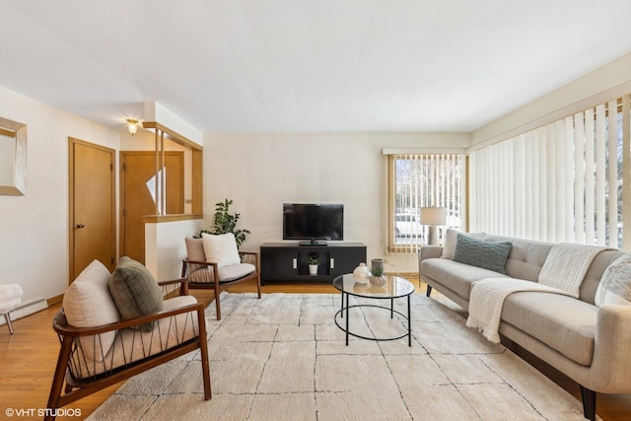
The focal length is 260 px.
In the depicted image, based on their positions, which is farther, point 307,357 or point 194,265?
point 194,265

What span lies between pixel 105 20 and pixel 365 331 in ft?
10.1

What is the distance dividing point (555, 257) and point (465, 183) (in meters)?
2.27

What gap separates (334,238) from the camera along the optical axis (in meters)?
4.18

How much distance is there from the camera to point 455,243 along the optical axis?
11.0ft

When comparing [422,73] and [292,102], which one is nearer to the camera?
[422,73]

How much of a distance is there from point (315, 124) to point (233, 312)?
9.28ft

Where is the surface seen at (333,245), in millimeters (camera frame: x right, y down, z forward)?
(288, 561, 4113)

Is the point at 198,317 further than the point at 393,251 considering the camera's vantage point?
No

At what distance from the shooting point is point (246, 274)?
3.09m

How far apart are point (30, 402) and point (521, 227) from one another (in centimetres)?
477

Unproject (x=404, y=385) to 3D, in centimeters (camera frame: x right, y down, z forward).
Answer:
(58, 113, 169)

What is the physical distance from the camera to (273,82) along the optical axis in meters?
2.62

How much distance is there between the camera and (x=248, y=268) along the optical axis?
10.4 ft

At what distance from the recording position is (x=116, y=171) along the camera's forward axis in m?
4.26

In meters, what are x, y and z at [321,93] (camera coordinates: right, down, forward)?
(0.07, -1.29, 2.87)

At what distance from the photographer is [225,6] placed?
163 cm

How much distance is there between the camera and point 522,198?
10.8ft

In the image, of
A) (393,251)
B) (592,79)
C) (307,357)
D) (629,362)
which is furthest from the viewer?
(393,251)

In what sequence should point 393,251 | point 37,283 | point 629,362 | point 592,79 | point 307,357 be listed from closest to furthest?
1. point 629,362
2. point 307,357
3. point 592,79
4. point 37,283
5. point 393,251

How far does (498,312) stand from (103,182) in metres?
5.23

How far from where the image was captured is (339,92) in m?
2.84

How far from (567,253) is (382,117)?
2527mm
